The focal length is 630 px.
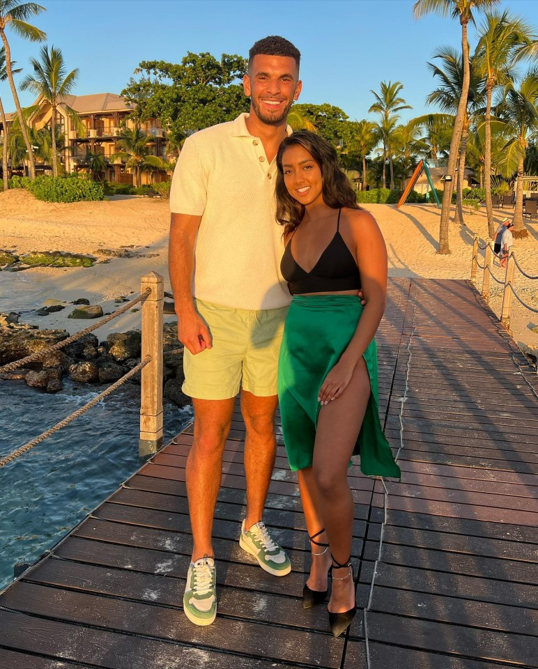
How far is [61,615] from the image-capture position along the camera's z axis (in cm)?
242

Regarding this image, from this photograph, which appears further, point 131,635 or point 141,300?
point 141,300

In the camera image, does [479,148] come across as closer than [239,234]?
No

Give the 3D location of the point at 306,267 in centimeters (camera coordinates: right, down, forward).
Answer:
(15, -25, 241)

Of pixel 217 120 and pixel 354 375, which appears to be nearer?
pixel 354 375

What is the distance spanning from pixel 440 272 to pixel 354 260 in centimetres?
1943

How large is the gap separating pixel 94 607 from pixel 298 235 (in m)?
1.67

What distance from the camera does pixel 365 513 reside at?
3373 mm

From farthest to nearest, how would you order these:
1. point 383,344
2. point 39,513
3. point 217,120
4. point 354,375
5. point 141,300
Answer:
point 217,120 → point 383,344 → point 39,513 → point 141,300 → point 354,375

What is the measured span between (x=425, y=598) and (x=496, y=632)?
306 mm

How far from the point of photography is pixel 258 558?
2.79m

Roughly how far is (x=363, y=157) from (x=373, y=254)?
149 ft

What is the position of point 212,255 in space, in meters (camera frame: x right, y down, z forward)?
(-0.23, -0.32, 2.54)

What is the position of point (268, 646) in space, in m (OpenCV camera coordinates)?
(0.00, 1.13, 2.29)

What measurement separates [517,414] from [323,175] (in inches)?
143

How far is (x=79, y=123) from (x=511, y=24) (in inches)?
997

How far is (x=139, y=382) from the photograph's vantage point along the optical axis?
9414 millimetres

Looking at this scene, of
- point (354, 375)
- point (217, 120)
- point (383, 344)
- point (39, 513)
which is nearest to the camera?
point (354, 375)

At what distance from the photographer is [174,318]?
1491cm

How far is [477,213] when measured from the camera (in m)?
32.3

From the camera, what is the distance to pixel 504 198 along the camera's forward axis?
38.3m

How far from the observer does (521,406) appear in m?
5.52

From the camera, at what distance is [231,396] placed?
101 inches
